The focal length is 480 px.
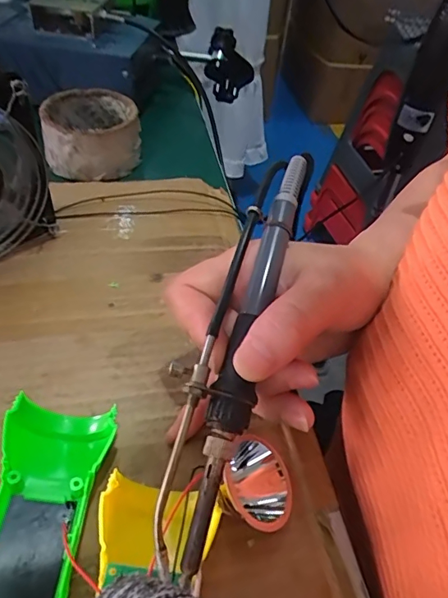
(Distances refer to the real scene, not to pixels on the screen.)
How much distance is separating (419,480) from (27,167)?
0.311 m

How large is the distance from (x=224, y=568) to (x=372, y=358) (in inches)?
4.85

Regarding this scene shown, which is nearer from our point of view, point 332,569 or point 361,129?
point 332,569

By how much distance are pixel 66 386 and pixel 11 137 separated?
0.162 metres

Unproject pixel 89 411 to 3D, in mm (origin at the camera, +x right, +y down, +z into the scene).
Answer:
(-77, 64, 273)

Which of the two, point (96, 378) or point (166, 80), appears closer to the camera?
point (96, 378)

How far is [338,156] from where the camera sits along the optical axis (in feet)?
4.306

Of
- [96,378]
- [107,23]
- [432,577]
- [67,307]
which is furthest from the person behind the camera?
[107,23]

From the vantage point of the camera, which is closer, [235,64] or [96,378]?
[96,378]

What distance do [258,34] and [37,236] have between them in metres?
1.035

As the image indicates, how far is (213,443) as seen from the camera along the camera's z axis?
0.205m

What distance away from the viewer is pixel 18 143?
311 mm

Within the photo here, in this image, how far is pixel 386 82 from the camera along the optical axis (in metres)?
1.154

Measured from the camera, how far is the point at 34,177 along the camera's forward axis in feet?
1.162

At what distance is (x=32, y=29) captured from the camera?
1.611 ft

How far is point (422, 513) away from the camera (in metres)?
0.195

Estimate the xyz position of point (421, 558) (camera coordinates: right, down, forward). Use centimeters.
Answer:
(7.8, 10.3, 19.0)

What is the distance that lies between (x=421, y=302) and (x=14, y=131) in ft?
0.859

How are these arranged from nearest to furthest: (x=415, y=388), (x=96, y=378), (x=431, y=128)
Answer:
(x=415, y=388)
(x=96, y=378)
(x=431, y=128)

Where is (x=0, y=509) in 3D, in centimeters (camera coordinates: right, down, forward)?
(-9.9, 9.4, 21.3)

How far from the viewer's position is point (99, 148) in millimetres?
414

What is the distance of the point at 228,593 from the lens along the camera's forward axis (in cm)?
21.7

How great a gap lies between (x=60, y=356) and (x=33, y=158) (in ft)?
0.461
